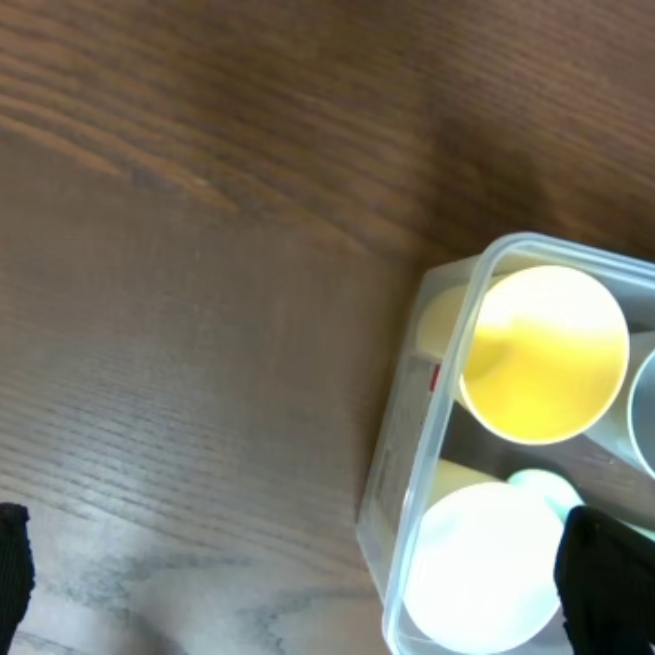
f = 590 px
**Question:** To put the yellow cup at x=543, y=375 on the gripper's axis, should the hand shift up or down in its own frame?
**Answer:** It's down.

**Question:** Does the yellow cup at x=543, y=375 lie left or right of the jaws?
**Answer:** Should be right.

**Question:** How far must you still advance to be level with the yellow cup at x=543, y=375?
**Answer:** Estimated 7.0 inches.

